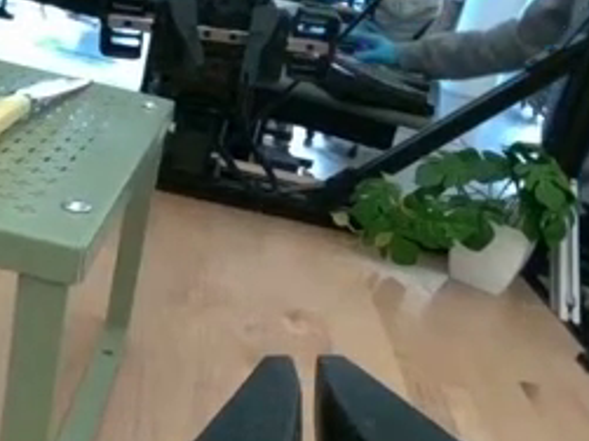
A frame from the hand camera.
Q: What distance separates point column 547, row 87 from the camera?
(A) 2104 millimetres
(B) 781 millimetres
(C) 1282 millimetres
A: (B)
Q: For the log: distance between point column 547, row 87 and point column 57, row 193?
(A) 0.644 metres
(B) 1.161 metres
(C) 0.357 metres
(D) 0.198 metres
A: (A)
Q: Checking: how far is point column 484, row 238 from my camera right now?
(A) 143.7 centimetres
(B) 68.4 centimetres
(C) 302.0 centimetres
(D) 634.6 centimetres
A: (B)
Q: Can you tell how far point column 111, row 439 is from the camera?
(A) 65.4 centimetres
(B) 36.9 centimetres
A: (B)
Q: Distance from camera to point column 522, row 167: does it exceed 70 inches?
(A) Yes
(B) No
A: (B)
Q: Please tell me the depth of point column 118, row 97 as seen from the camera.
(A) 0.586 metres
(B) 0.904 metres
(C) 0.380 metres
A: (C)
